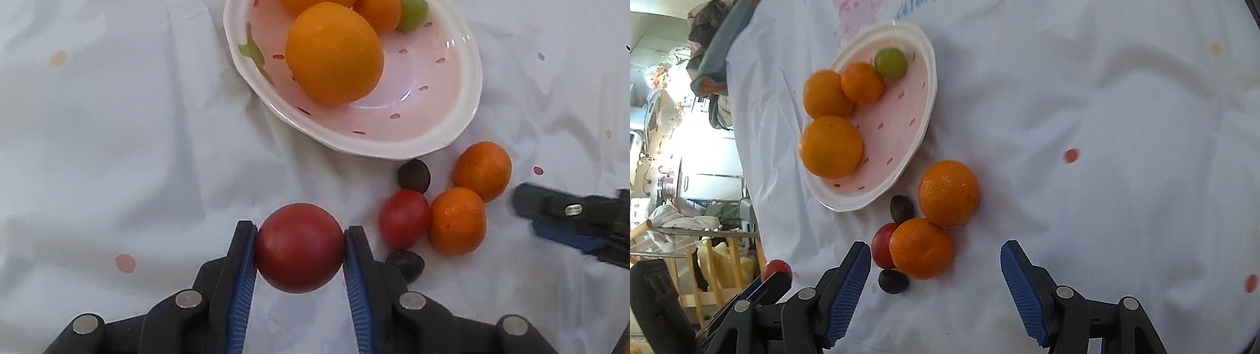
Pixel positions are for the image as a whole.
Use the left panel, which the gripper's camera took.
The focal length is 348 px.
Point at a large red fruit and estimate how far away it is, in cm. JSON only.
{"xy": [300, 247], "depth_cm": 10.5}
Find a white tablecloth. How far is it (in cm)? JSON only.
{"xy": [99, 39], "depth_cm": 18.2}
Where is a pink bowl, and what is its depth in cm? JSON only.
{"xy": [431, 67], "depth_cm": 26.2}
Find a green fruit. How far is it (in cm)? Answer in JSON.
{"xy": [412, 10], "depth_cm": 25.1}
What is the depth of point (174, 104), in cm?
19.1
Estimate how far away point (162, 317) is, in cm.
7.0
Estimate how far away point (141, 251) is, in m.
0.158
